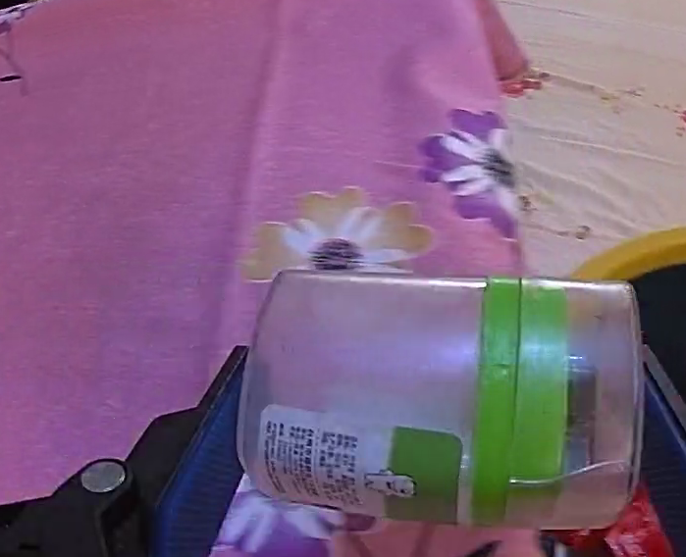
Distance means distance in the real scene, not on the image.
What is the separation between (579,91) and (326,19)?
0.90 m

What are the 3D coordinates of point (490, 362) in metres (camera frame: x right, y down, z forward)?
(0.024, 0.014, 0.099)

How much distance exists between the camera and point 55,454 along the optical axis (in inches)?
7.83

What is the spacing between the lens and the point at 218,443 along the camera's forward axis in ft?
0.33

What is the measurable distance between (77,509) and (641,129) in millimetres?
1110

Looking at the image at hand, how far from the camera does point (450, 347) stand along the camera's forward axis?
0.334 ft

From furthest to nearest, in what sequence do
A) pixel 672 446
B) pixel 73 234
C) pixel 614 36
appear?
pixel 614 36, pixel 73 234, pixel 672 446

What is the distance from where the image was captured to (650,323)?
290 millimetres

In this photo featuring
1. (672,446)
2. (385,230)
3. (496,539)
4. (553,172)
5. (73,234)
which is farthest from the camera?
(553,172)

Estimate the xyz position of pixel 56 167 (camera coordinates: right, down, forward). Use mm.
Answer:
(-157, -55, 297)

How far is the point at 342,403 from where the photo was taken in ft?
0.34

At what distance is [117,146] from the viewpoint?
0.30 m

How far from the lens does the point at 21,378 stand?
22.0 centimetres

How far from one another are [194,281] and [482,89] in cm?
16.5

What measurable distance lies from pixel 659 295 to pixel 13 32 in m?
0.47

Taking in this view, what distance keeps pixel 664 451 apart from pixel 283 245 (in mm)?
176

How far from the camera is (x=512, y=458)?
0.304 ft

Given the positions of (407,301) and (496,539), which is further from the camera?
(496,539)

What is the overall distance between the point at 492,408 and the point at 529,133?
39.29 inches

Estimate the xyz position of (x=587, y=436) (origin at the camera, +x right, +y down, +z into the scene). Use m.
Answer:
(0.039, 0.027, 0.091)

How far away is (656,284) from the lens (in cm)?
27.2

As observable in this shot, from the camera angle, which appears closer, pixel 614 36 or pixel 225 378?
pixel 225 378

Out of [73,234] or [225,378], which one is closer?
[225,378]
